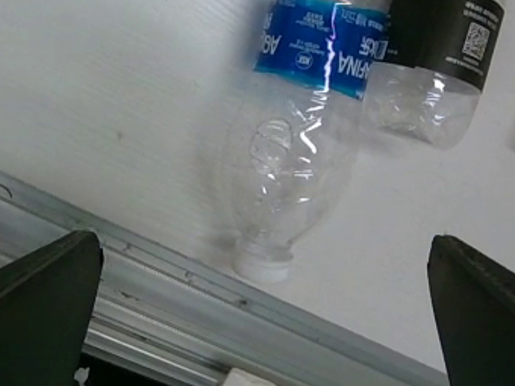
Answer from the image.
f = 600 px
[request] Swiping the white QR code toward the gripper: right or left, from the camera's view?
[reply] left
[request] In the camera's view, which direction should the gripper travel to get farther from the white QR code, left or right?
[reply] left
